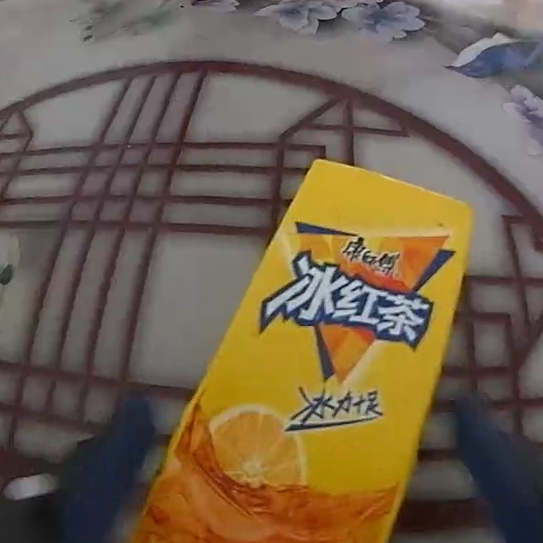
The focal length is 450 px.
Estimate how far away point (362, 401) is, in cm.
10.4
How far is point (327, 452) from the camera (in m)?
0.098
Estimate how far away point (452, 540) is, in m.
0.116
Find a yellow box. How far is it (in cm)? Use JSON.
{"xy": [277, 492], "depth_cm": 9.4}
